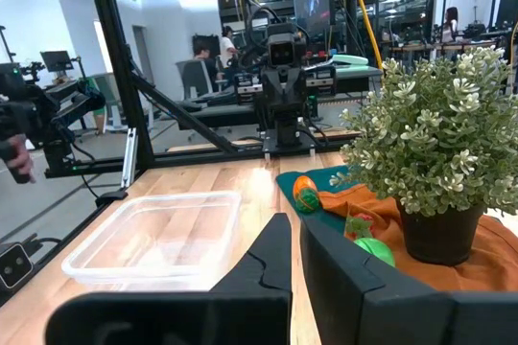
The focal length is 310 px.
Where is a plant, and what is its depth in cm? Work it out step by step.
Pixel: (449, 151)
Edges: (446, 59), (451, 206)
Size in pixels = √((451 − 446)² + (206 − 59)²) = 147 px
Real size ≈ 12.8 cm
Distance from the camera = focal length × real size / size in pixels = 310 × 12.8 / 147 = 27.0 cm
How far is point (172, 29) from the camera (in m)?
4.298
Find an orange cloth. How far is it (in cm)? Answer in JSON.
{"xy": [503, 267], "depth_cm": 31.2}
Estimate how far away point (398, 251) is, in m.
0.363
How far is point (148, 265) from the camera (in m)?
0.409
